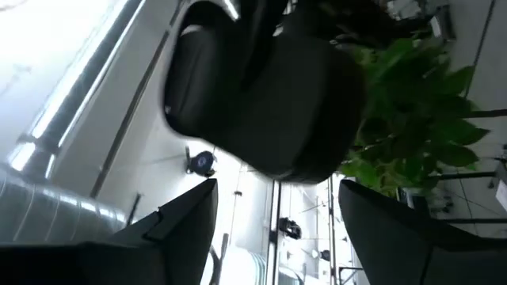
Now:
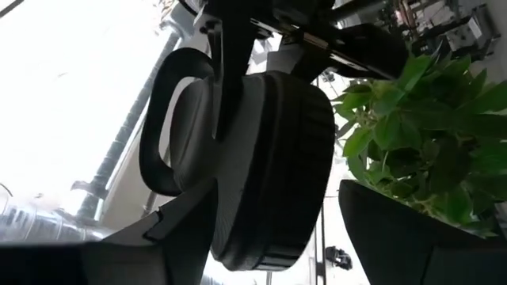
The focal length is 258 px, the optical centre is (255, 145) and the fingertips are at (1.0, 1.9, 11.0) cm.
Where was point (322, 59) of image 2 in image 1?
[331, 28]
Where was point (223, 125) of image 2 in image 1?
[253, 77]
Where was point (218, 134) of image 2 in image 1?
[243, 85]
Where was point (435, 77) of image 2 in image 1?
[412, 59]
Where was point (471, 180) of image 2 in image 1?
[426, 148]
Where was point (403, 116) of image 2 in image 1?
[382, 89]
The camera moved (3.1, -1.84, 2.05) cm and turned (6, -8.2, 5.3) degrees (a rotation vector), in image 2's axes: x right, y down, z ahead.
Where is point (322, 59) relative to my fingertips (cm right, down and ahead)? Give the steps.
In image 1: (331, 28)
Lens distortion: small
Corrected for the turn = (331, 28) rotated by (-6, 8.2, -5.3) degrees = (359, 46)
Disparity in x = 359 − 322 = 37 px
Pixels from centre = 359 − 255 = 104 px
Depth = (focal length × move right − pixels from centre × move ahead) ÷ disparity = (258 × 3.1 − 104 × 2.05) ÷ 37 = (799.8 − 213.2) ÷ 37 = 586.6 ÷ 37 = 15.9 cm
Right of the camera = (x − centre x) × depth ÷ focal length = (322 − 255) × 15.9 ÷ 258 = 4.1 cm
Down from the camera = (y − centre y) × depth ÷ focal length = (59 − 145) × 15.9 ÷ 258 = -5.3 cm
From the fingertips = (right, down, depth) − fingertips = (4.1, -5.3, 15.9) − (1.0, 1.9, 11.0) = (3.1, -7.2, 4.9) cm
Between the fingers? no
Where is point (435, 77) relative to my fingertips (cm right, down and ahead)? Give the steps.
In image 1: (412, 59)
Lens distortion: small
Corrected for the turn = (412, 59) rotated by (-6, 8.2, -5.3) degrees = (453, 64)
Disparity in x = 453 − 435 = 18 px
Pixels from centre = 453 − 255 = 198 px
Depth = (focal length × move right − pixels from centre × move ahead) ÷ disparity = (258 × 3.1 − 198 × 2.05) ÷ 18 = (799.8 − 405.9) ÷ 18 = 393.9 ÷ 18 = 21.9 cm
Right of the camera ≈ 15.5 cm
Down from the camera ≈ -5.8 cm
From the fingertips = (right, down, depth) − fingertips = (15.5, -5.8, 21.9) − (1.0, 1.9, 11.0) = (14.5, -7.7, 10.9) cm
Between the fingers? no
